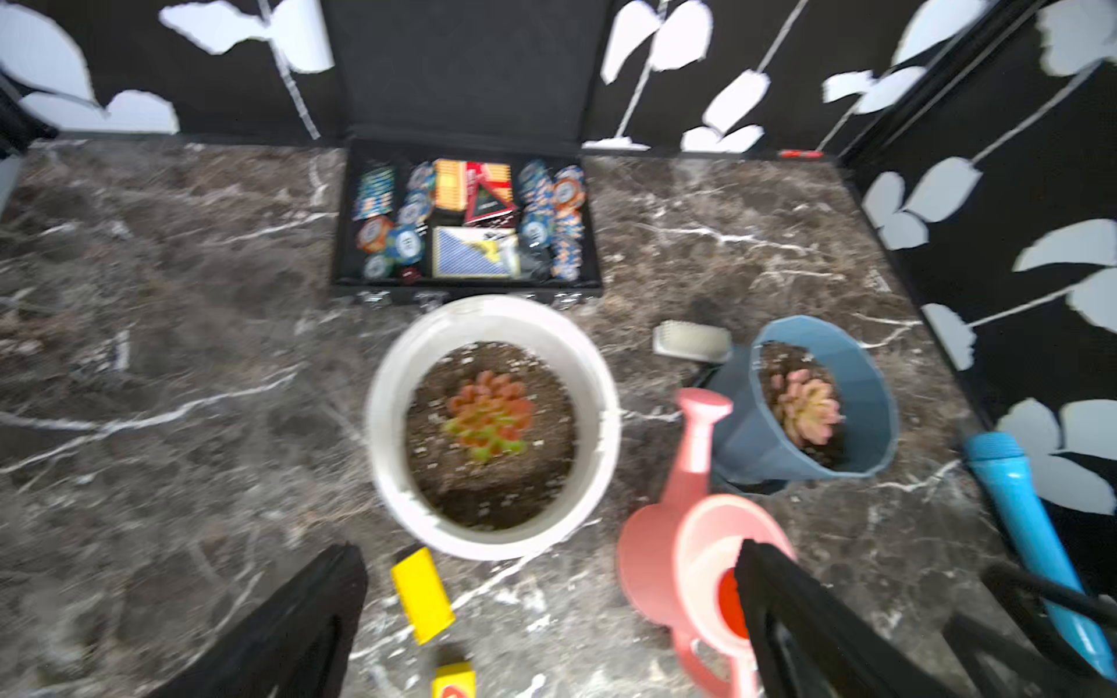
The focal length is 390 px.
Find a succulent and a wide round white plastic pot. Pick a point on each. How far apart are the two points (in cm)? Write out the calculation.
Succulent: at (490, 408), depth ≈ 28.7 cm
Wide round white plastic pot: at (483, 318), depth ≈ 30.0 cm
Gap in the image plane ≈ 6.3 cm
Depth gap = 30.0 - 28.7 = 1.3 cm
Straight-line distance = sqrt(gap in the image plane^2 + depth gap^2) = sqrt(6.3^2 + 1.3^2) = 6.4 cm
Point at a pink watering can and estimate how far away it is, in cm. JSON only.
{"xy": [680, 539], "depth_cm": 27.1}
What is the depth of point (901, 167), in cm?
65.9
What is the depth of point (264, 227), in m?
0.440
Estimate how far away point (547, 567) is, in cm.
35.7
